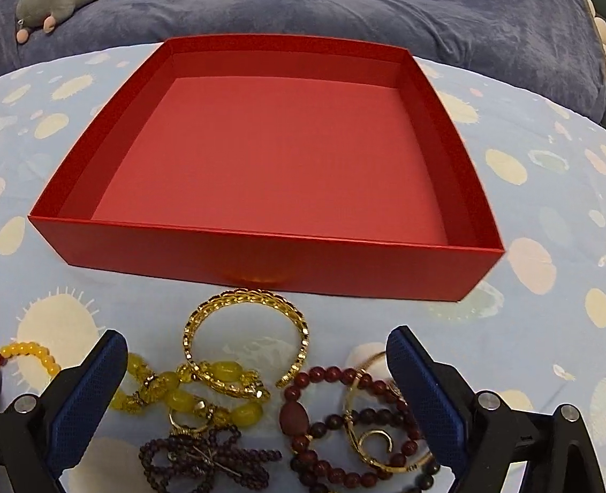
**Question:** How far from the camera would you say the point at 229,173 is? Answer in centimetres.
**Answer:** I'd say 22.3 centimetres.

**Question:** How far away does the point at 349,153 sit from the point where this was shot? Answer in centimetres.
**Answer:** 24.2 centimetres, roughly.

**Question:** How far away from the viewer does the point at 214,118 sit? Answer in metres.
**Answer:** Estimated at 0.260 metres.

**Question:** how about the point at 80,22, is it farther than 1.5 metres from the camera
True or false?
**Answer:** False

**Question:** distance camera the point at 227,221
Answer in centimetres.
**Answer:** That's 19.8 centimetres.

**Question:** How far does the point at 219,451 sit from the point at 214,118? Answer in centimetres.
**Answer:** Estimated: 24.6 centimetres.

